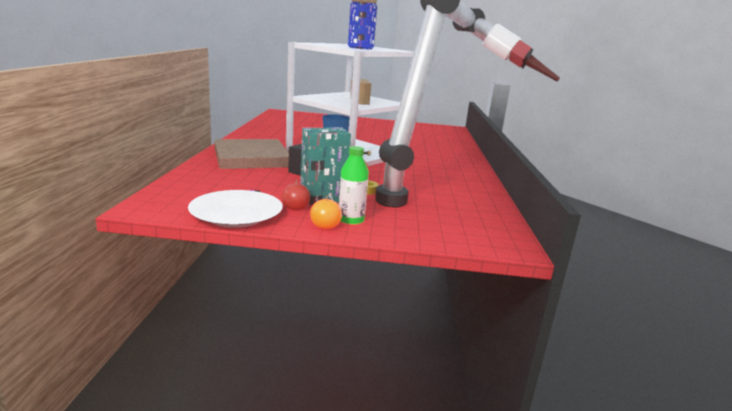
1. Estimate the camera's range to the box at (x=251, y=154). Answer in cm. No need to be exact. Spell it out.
one hundred thirty-one centimetres
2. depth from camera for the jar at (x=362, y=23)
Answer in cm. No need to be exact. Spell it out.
one hundred thirty centimetres
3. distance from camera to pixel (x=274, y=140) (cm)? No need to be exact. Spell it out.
one hundred forty-eight centimetres
